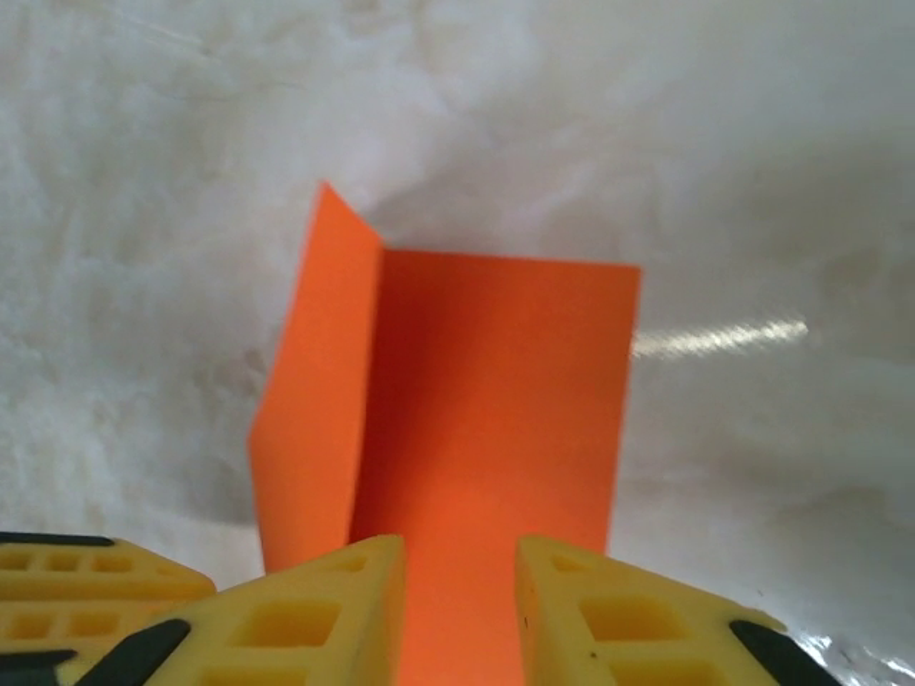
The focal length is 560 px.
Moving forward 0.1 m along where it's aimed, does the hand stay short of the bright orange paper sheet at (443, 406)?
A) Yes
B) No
B) No
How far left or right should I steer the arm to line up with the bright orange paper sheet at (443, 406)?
Left by 0.004 m.
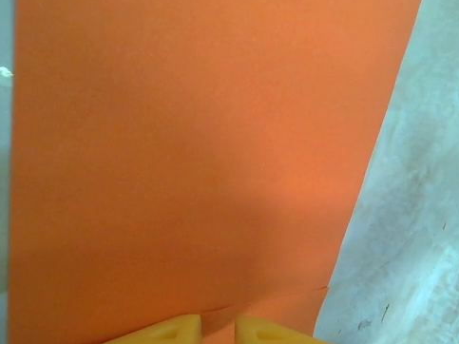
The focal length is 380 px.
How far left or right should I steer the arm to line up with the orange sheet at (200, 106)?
Left by 0.004 m.
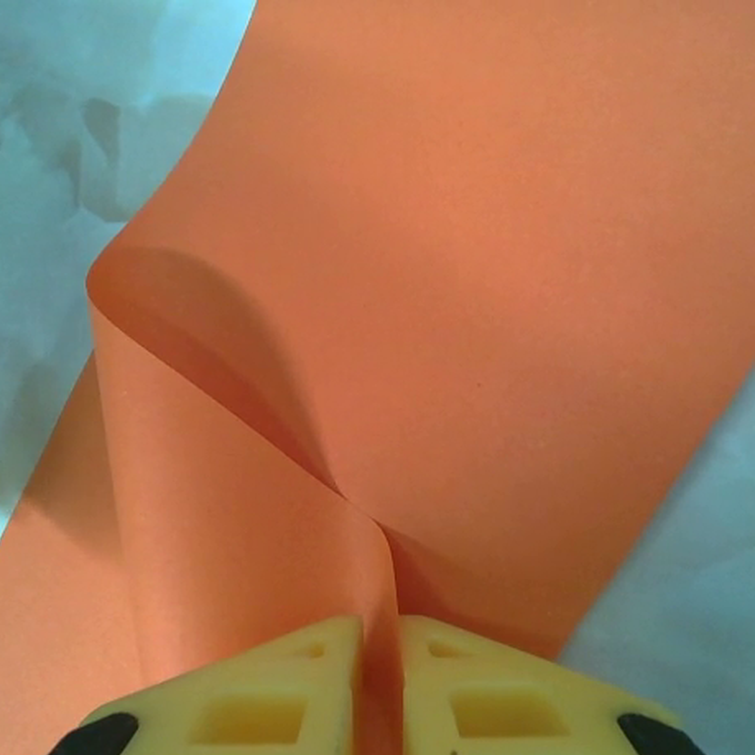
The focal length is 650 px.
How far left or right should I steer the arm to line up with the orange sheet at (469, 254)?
Right by 0.013 m.
